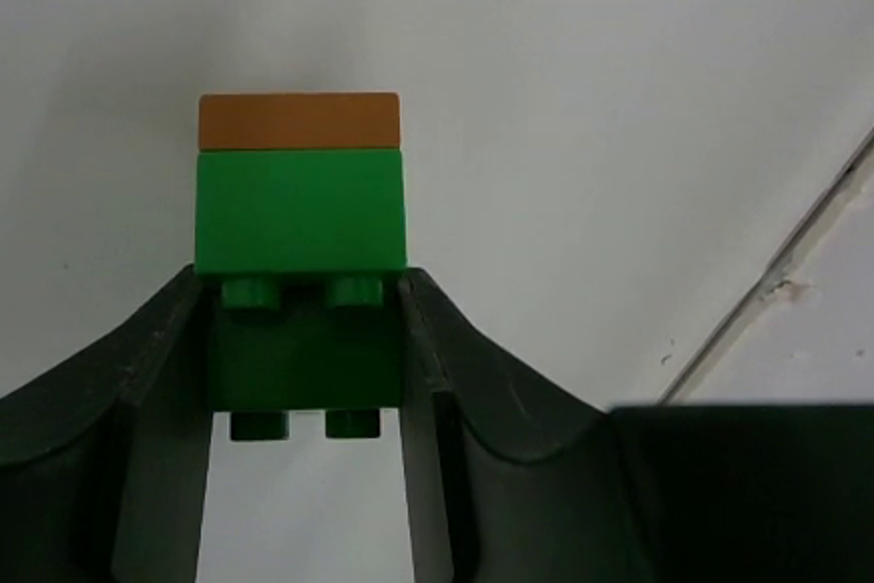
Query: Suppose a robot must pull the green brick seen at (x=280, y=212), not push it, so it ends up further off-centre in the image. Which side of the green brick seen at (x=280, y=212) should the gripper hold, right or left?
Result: left
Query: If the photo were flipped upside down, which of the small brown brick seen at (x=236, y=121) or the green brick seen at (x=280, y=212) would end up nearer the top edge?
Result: the green brick
